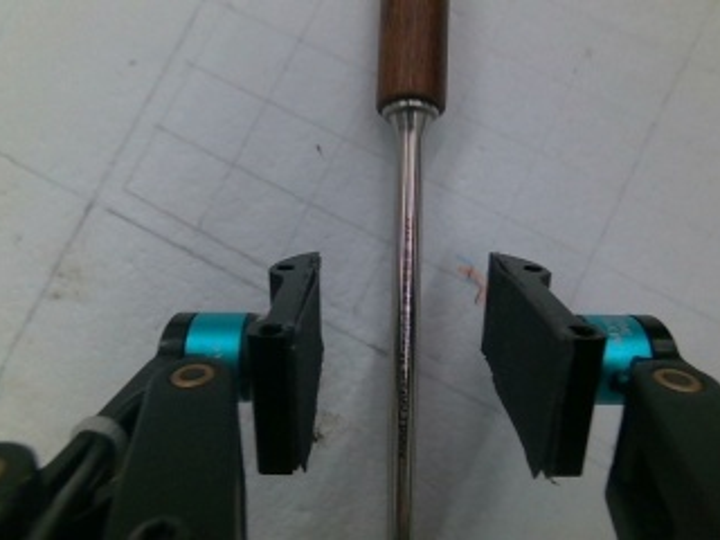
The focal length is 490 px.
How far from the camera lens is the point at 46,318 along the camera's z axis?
12.8cm

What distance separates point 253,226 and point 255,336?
0.206 feet

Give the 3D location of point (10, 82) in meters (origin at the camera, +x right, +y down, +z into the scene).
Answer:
(-0.098, -0.053, 0.134)

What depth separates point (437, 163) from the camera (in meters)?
0.127

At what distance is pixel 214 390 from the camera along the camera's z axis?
0.066m

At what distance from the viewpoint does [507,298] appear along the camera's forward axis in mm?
89

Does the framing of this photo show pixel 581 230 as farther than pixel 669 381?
Yes

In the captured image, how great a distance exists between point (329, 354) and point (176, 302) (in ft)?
0.140

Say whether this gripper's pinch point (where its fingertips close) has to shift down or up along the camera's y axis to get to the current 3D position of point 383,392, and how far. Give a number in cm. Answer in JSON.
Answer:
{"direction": "down", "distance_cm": 2.4}

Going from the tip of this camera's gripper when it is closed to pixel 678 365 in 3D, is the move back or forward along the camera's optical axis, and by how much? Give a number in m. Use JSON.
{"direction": "back", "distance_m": 0.041}

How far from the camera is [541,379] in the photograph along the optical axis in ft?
0.247

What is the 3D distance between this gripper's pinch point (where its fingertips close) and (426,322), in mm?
15

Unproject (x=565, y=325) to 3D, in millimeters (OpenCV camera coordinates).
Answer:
(30, 8, 72)

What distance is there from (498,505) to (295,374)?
0.074 meters

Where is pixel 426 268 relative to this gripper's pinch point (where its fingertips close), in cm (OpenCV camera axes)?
(0.7, -0.7, 1.2)

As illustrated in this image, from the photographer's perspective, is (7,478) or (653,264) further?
(653,264)

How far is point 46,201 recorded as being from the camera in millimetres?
131

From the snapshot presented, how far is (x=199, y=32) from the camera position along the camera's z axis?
0.438 feet

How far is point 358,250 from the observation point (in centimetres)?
12.6

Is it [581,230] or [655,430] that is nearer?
[655,430]

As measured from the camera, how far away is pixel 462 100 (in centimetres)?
12.8

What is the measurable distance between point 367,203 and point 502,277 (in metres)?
0.048

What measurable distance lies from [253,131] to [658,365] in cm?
10.6

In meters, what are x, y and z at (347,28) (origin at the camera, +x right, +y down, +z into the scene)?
(-0.003, -0.066, 0.131)

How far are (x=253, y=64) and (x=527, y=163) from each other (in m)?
0.078
